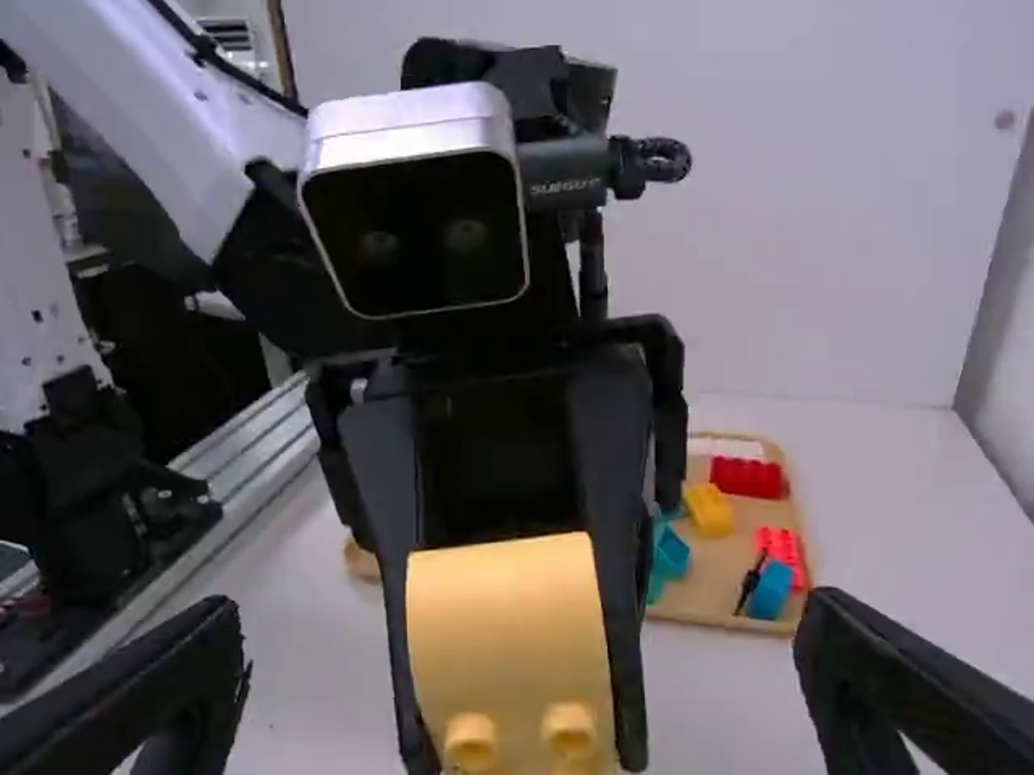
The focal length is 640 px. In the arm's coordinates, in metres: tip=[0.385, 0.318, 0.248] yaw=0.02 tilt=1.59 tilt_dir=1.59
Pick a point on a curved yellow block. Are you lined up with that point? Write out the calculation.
Curved yellow block: at (506, 636)
Where the gripper would land if it went straight down: (525, 672)
Error right in the picture ≈ -0.003 m
Error up in the picture ≈ 0.003 m
Picture right, in the arm's axes = (cos(yaw), sin(yaw)) = (cos(0.02), sin(0.02)) = (1.000, 0.020)
Picture up, in the arm's axes = (-sin(yaw), cos(yaw)) = (-0.020, 1.000)
Move = error right · picture right + error up · picture up = -0.003 · (1.000, 0.020) + 0.003 · (-0.020, 1.000) = (-0.003, 0.003) m
Target = tip + move = (0.385, 0.318) + (-0.003, 0.003) = (0.382, 0.321) m
Distance to move = √((-0.003)² + 0.003²) = 0.004 m
Lined up (within 0.02 m)? 0.004 < 0.02, so yes
